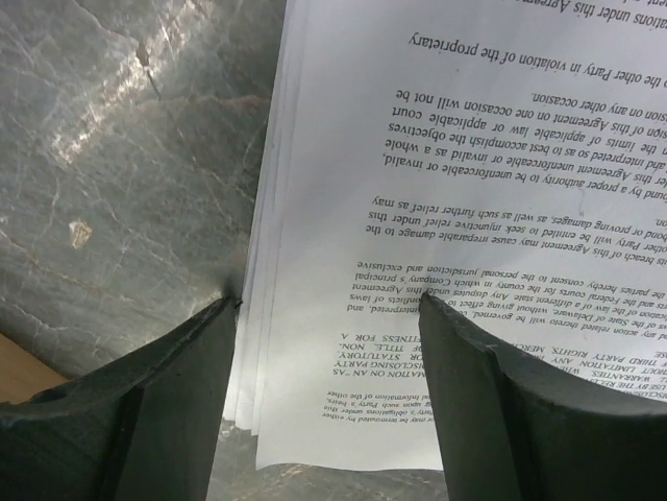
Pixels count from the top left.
Query: Can you tell me whether point 355,43 or point 644,165 is closer to the camera?
Result: The closer one is point 355,43.
Query: Distance between point 609,257 and point 355,43 please
Result: The distance is about 10.5 centimetres.
Query: Need depth of point 136,379 from the camera.
Result: About 8.3 centimetres from the camera.
